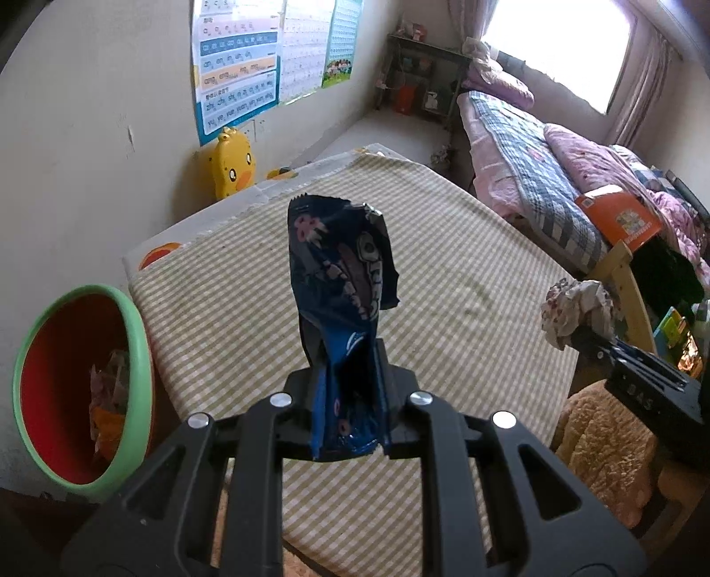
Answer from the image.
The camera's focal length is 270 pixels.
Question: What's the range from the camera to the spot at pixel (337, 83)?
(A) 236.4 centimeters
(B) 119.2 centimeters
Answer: (B)

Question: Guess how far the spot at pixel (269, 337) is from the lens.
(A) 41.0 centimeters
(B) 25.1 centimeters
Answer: (B)

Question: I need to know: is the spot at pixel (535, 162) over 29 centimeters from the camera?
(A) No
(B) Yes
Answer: (B)

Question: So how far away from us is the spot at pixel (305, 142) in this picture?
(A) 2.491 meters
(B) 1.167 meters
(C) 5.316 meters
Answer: (B)

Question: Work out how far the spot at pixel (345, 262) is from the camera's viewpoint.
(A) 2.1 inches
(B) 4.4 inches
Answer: (B)

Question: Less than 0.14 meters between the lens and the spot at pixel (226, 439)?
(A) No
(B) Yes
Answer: (B)

